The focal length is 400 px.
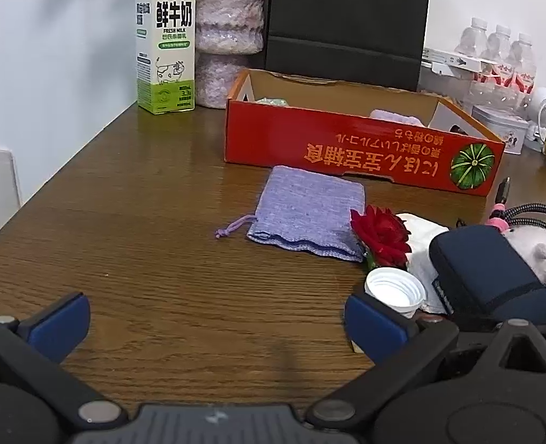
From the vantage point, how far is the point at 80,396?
0.061 metres

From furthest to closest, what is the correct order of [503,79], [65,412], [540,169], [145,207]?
1. [503,79]
2. [540,169]
3. [145,207]
4. [65,412]

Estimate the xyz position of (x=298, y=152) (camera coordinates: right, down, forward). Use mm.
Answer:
(28, -74, 427)

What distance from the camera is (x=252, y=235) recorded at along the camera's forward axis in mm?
308

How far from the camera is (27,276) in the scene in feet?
0.782

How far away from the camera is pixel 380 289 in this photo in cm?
25.1

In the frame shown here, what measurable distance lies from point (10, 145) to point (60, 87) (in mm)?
207

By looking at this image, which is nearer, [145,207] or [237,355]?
[237,355]

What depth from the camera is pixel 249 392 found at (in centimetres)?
19.3

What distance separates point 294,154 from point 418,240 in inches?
6.93

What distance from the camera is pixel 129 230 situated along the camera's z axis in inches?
12.01

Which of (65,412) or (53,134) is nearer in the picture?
(65,412)

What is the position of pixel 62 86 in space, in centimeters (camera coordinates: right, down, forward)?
(-43.1, -28.0, 71.2)

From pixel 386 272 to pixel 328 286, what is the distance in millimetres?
41

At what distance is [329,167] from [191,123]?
0.761 ft

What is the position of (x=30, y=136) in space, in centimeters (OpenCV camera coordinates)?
(-54.1, -18.9, 76.4)

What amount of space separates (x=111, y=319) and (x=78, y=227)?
114 millimetres

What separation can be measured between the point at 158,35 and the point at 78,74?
0.958 feet

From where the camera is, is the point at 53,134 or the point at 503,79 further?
the point at 53,134

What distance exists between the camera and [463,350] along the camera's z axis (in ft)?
0.287

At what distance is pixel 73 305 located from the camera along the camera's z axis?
0.121m

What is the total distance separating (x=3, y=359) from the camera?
68mm

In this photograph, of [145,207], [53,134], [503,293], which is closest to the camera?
[503,293]
